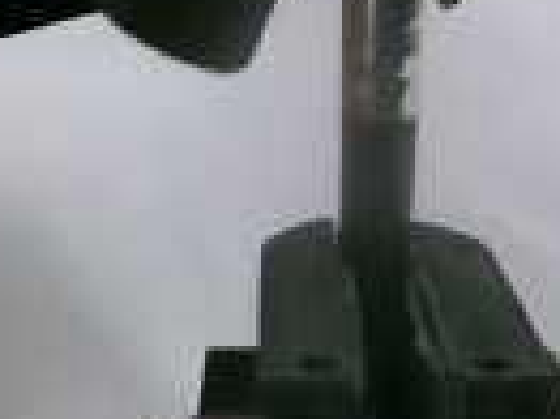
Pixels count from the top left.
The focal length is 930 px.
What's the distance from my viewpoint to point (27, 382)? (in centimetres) approx. 27.8 cm
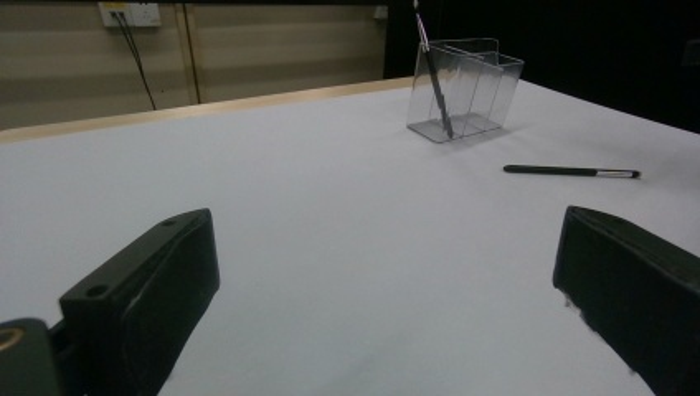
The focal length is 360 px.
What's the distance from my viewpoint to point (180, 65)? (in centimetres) approx. 134.0 cm
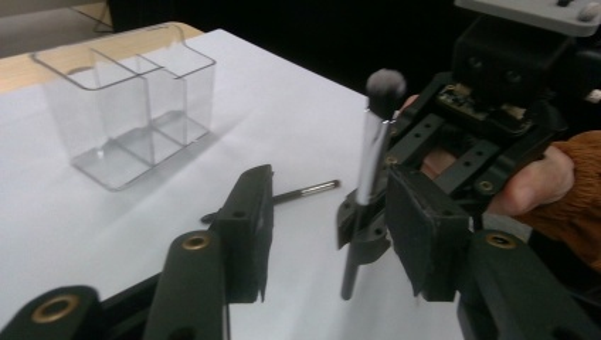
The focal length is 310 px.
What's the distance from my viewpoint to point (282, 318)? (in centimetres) approx. 22.4 cm
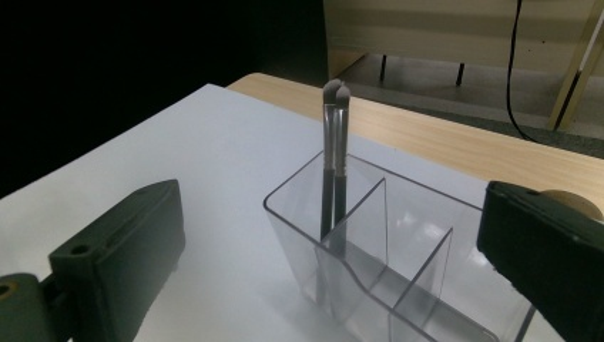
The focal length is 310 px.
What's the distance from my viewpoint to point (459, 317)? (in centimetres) approx. 19.7 cm
